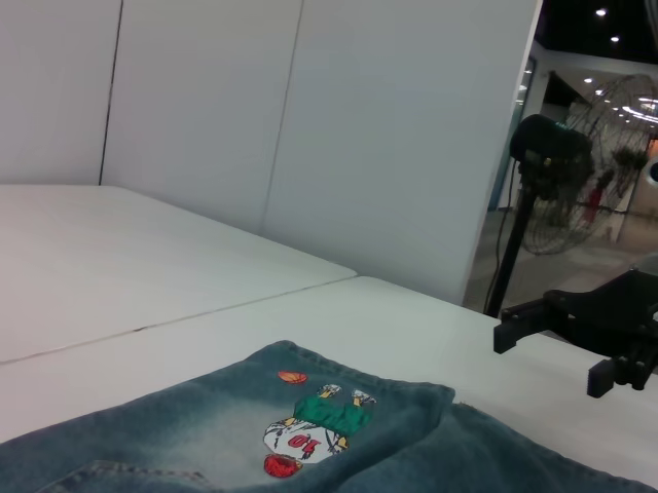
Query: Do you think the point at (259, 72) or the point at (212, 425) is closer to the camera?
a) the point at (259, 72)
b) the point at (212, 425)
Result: b
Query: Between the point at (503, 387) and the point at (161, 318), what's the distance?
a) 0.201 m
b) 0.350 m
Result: b
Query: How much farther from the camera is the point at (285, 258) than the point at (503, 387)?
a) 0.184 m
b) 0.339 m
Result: b
